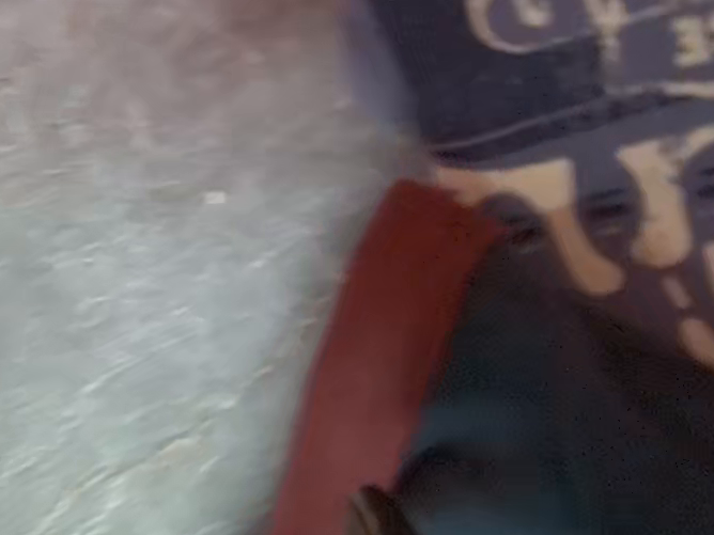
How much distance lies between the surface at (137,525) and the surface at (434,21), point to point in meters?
0.126
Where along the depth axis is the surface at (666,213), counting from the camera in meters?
0.129
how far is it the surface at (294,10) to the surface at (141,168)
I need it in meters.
0.049
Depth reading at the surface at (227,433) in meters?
0.168
